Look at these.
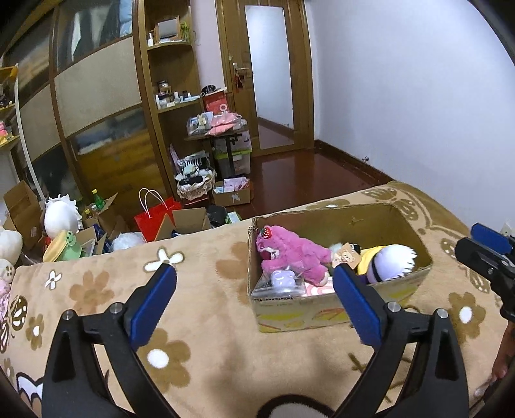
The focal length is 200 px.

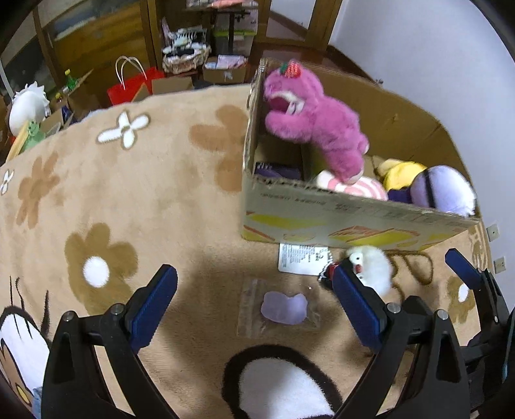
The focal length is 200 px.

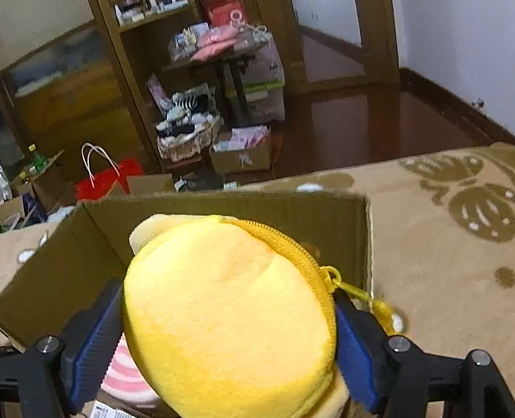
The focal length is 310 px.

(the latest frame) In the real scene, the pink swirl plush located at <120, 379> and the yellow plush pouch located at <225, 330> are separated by 12.7 cm, point to point.
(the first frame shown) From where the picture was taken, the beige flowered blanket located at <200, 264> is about 37.4 cm away.
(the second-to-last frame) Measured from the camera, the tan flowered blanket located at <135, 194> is 20.0 cm away.
